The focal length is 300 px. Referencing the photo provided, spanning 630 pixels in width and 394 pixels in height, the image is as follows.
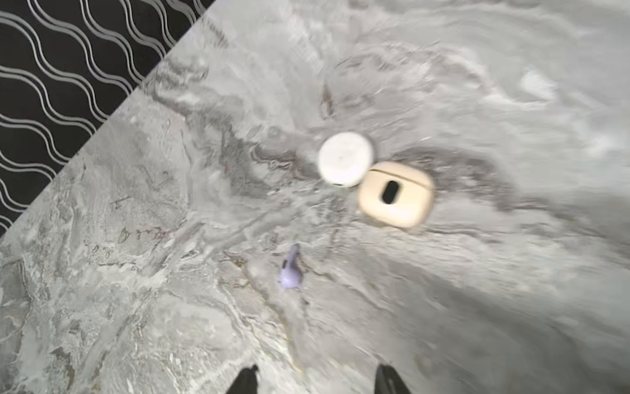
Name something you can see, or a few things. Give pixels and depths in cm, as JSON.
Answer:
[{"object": "cream case", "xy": [395, 194], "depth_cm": 22.3}, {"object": "loose earbud", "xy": [291, 271], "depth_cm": 23.2}]

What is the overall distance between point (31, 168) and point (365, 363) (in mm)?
504

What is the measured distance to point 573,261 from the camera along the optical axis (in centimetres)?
19.3

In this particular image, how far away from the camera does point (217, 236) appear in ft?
0.914

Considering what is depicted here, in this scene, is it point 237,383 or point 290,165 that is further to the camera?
point 290,165

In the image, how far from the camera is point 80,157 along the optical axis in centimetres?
39.5

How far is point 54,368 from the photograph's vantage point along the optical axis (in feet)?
0.850

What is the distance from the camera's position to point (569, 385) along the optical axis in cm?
16.5

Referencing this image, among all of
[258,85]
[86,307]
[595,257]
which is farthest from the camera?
[258,85]

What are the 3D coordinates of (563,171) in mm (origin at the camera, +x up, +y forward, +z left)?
(17, 222, -182)

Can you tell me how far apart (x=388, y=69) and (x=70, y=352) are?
15.39 inches

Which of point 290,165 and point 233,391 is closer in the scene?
point 233,391

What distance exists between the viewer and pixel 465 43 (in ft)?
1.009

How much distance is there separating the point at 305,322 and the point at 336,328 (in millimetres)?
23

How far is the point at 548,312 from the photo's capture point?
184 mm

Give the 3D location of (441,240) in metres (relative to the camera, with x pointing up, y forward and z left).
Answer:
(-0.031, 0.222, -0.093)

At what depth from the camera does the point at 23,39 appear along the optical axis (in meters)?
0.380

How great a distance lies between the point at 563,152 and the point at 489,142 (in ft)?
0.165
